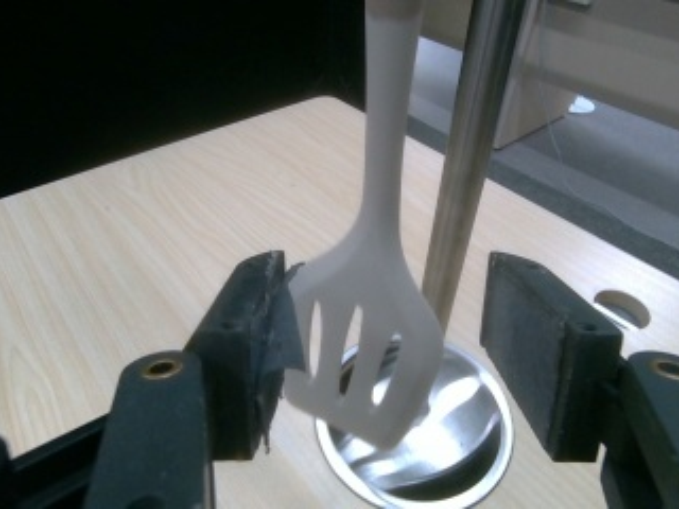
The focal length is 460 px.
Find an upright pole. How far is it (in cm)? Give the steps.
Position in the image: (463, 160)
Edges: (446, 156), (485, 165)
Span in pixels = sqrt((485 - 446)**2 + (165 - 156)**2) = 40 px
True span ~ 1.7 cm
Distance from the camera = focal length * true span / span in pixels = 460 * 1.7 / 40 = 19.6 cm
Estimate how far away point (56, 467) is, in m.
0.06
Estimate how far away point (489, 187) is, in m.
0.59
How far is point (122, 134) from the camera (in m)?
0.84
